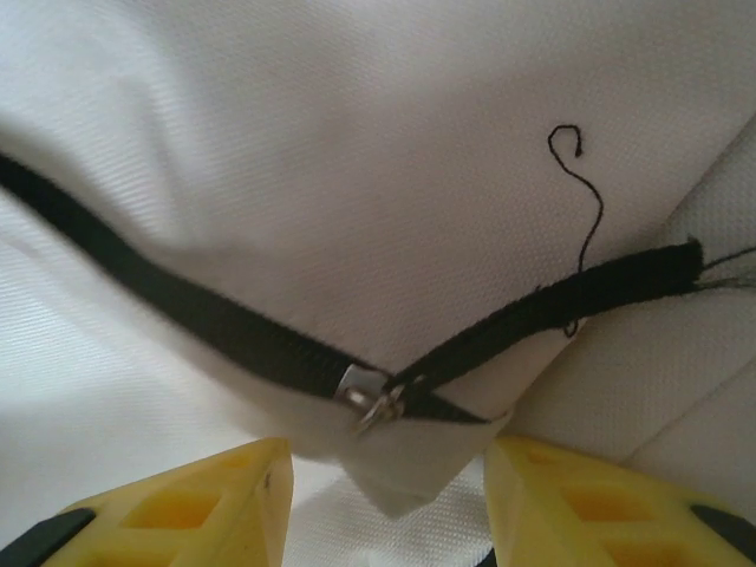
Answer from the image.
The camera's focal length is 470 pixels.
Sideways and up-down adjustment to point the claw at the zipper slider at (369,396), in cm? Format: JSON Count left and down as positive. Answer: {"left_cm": 0.4, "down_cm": -1.1}
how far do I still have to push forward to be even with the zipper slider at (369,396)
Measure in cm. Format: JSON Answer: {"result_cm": 0.6}
